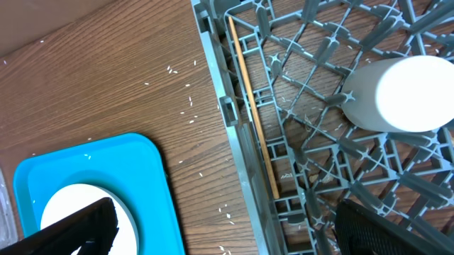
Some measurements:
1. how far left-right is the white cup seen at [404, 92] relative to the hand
right: 13.3 centimeters
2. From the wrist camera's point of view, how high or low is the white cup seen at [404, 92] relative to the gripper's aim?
up: 2.4 centimeters
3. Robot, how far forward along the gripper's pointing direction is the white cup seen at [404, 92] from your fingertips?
~9.4 centimeters
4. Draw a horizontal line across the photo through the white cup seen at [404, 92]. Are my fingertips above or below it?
below
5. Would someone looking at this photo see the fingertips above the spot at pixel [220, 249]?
yes
